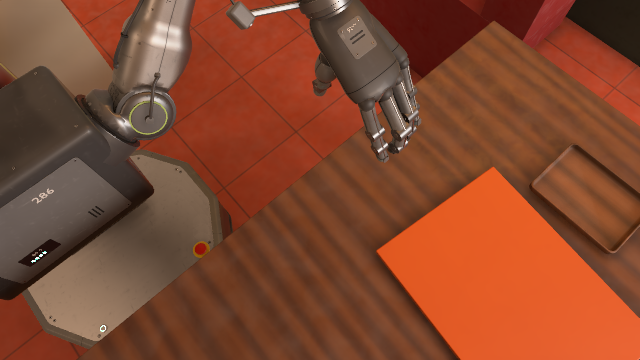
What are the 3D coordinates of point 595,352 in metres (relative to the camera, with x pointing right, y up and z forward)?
(0.392, -0.246, 0.648)

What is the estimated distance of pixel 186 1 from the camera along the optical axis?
76.1cm

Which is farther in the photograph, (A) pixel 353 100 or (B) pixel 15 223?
(B) pixel 15 223

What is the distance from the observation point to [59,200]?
2.636 feet

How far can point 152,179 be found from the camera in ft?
4.496

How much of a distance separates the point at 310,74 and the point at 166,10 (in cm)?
109.1

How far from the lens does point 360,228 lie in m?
0.745

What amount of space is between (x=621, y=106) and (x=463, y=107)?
1241 mm

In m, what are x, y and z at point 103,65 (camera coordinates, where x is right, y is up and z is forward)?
(-0.755, 0.399, 1.587)

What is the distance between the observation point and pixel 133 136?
0.831m

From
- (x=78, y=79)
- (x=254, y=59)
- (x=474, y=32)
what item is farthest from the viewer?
(x=254, y=59)

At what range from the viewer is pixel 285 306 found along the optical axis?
0.701 meters

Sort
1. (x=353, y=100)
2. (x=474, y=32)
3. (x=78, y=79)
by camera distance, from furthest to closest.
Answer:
(x=78, y=79) > (x=474, y=32) > (x=353, y=100)

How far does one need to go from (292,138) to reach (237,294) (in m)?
1.047

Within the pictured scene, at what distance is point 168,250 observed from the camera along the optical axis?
1.282m

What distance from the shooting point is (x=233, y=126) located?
5.685 feet

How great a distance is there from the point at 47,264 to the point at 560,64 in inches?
72.38

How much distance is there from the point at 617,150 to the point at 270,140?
1.158m

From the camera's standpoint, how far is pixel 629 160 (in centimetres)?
77.5

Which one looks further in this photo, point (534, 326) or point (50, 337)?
point (50, 337)

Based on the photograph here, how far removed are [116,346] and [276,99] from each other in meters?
1.233

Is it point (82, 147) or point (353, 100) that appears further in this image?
point (82, 147)

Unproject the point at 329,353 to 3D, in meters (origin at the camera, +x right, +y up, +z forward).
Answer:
(0.014, -0.256, 0.672)
